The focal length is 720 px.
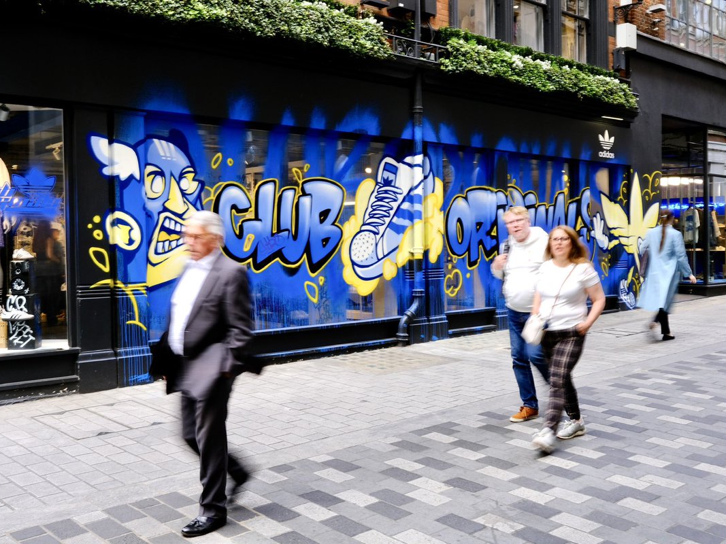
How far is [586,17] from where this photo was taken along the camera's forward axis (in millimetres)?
14542

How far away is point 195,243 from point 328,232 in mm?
5813

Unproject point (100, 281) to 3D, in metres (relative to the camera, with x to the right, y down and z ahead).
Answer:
(-2.79, 0.10, 7.72)

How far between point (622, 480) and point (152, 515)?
2988 mm

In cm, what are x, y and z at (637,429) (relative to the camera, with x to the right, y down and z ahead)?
(229, 131, 599)

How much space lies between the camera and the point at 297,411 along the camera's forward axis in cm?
673

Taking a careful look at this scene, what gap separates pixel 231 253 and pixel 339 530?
17.7 ft

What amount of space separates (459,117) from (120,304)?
6.20 metres

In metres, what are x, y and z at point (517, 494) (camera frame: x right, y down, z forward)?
(0.97, 1.40, 4.53)

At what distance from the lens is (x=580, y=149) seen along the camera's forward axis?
548 inches

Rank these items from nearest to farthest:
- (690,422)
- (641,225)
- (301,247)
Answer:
(690,422) < (301,247) < (641,225)

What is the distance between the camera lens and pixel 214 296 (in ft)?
13.2

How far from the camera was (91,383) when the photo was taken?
7.61m

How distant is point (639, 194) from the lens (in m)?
15.7

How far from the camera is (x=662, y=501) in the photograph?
172 inches

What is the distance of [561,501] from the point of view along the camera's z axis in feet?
14.4

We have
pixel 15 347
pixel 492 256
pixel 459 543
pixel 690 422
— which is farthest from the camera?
pixel 492 256

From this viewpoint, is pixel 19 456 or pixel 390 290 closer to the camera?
pixel 19 456

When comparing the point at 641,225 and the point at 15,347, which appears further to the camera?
the point at 641,225

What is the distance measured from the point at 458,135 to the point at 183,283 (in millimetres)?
8035

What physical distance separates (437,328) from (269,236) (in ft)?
10.6

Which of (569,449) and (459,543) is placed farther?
(569,449)

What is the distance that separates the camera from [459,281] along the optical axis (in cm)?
1182
